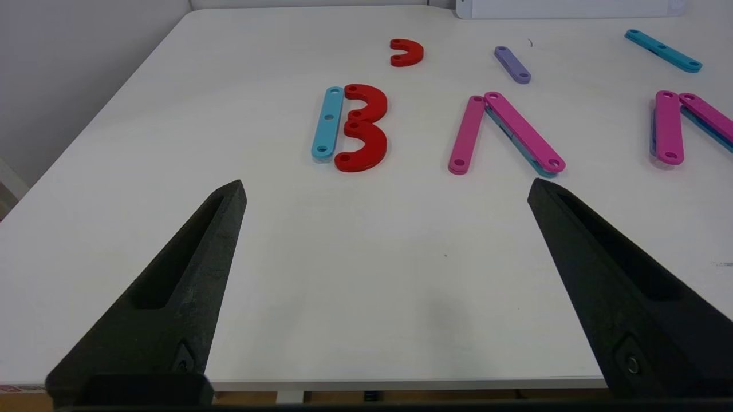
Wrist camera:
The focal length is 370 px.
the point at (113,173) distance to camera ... 13.2 inches.
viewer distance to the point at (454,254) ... 10.4 inches.
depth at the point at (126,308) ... 2.9 inches.
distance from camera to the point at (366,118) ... 14.7 inches.
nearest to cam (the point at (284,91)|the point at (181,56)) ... The point at (284,91).
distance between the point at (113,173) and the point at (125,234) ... 3.4 inches.
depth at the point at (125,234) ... 11.1 inches.
